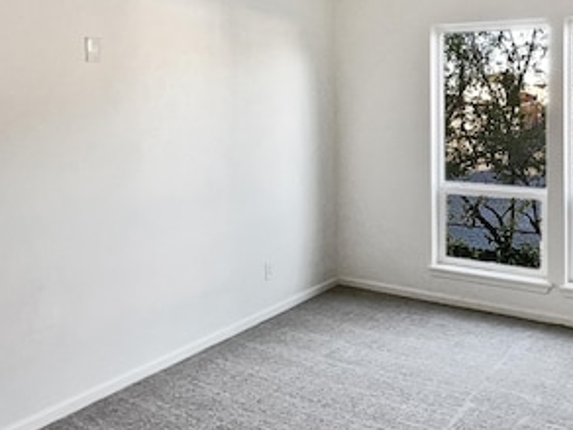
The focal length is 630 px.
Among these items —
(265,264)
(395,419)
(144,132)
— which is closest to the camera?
(395,419)

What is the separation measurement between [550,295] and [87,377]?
2.83 meters

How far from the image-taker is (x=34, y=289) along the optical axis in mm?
3229

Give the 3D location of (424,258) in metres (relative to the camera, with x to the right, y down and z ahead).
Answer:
(1.05, 0.33, 4.67)

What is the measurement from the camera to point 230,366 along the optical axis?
149 inches

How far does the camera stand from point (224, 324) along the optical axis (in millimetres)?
4234

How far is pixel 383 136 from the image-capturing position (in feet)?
15.7

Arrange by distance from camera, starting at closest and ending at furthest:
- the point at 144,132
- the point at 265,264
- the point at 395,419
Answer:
the point at 395,419 < the point at 144,132 < the point at 265,264

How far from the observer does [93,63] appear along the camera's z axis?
3.37 m

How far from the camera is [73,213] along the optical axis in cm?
336

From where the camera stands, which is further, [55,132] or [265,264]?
[265,264]

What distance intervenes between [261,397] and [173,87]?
1.78 m

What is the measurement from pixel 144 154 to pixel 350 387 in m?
1.68

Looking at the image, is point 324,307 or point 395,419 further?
point 324,307

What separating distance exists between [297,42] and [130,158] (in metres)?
1.65

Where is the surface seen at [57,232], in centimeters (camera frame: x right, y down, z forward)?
(-105, 8, 330)

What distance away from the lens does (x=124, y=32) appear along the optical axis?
11.5 feet

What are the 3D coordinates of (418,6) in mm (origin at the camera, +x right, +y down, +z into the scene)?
(967, -1521, 4445)

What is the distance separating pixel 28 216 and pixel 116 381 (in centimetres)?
101

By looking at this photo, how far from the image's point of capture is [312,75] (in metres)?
4.77

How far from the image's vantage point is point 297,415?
3.13 m

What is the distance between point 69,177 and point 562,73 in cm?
295
